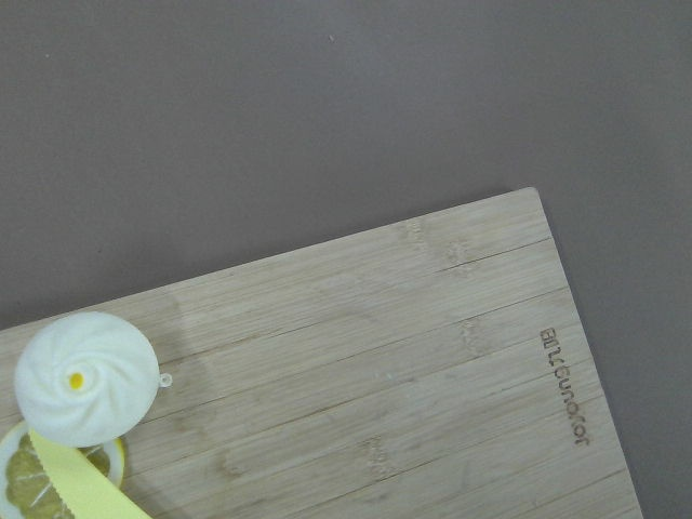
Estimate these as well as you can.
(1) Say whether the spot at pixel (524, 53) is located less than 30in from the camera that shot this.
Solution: Yes.
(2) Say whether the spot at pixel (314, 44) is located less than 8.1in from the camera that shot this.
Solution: No.
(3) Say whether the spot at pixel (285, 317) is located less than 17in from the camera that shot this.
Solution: Yes.
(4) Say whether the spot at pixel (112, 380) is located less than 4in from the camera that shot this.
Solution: No.
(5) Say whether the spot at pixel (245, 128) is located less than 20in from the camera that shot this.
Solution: Yes.
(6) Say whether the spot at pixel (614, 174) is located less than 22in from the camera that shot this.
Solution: Yes.
